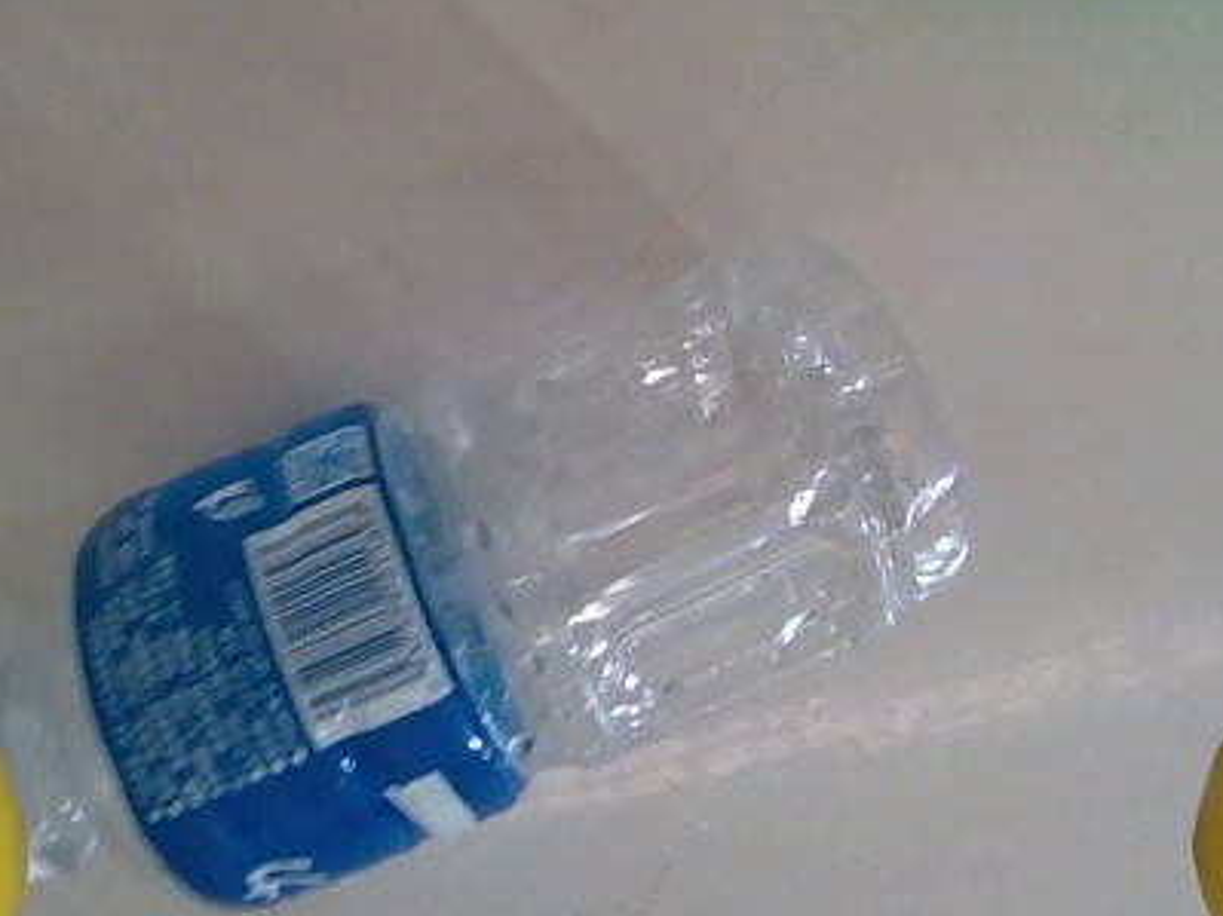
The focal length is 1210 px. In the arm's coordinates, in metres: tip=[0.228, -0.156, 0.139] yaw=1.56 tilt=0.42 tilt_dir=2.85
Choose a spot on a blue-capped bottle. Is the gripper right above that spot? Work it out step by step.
Blue-capped bottle: pixel (467, 586)
Spot straight below the gripper: (521, 522)
Gap right in the image ≈ -0.010 m
Gap up in the image ≈ 0.002 m
Image right, in the arm's axes = (cos(yaw), sin(yaw)) = (cos(1.56), sin(1.56)) = (0.011, 1.000)
Image up, in the arm's axes = (-sin(yaw), cos(yaw)) = (-1.000, 0.011)
Move = gap right · image right + gap up · image up = -0.010 · (0.011, 1.000) + 0.002 · (-1.000, 0.011) = (-0.002, -0.010) m
Goal = tip + move = (0.228, -0.156) + (-0.002, -0.010) = (0.226, -0.166) m
Length of the move = √((-0.002)² + (-0.010)²) = 0.010 m
Lined up (within 0.02 m)? 0.010 < 0.02, so yes
